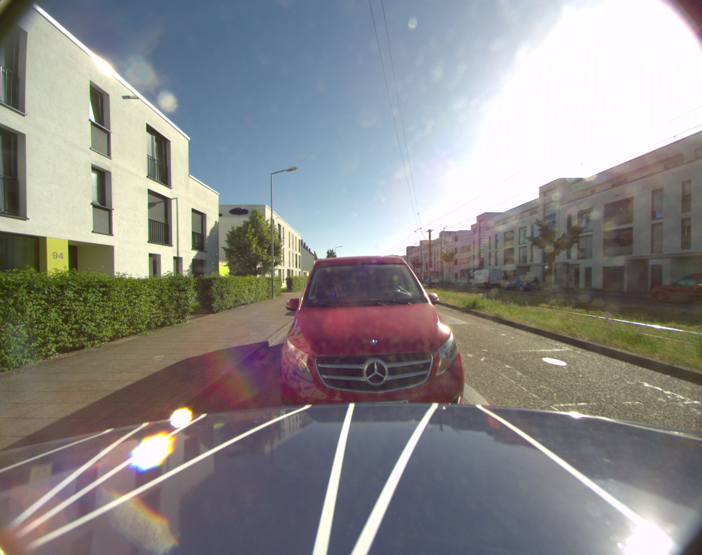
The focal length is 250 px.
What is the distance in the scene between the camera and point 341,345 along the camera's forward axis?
231cm

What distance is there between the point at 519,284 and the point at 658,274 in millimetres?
9526

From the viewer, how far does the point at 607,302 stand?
14837 mm

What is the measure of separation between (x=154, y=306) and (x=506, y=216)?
4836 centimetres

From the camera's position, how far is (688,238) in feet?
60.6

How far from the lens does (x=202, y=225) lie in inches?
595

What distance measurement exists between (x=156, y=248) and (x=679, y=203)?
35.3 metres

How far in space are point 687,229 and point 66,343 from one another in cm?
3494

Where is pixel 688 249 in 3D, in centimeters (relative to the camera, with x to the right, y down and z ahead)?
(2515, -228, 1844)

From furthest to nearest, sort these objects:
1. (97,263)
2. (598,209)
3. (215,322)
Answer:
(598,209)
(97,263)
(215,322)

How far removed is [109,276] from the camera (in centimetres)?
918

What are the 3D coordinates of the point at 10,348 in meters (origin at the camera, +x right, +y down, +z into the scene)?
(-5.31, 1.06, 3.83)

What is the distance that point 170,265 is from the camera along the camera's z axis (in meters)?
12.1

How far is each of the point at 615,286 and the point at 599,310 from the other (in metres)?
19.1

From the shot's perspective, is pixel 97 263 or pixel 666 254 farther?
pixel 666 254

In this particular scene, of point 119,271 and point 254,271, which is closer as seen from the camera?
point 119,271

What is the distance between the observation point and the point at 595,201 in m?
25.4

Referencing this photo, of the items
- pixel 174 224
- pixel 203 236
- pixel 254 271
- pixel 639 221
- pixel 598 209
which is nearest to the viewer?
pixel 174 224

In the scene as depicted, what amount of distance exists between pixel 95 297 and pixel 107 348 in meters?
1.28

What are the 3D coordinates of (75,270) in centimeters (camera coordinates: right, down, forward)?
(-1022, -35, 909)

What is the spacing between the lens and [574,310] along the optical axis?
1079 centimetres

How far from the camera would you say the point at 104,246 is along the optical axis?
8.90m

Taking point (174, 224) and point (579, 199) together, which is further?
point (579, 199)
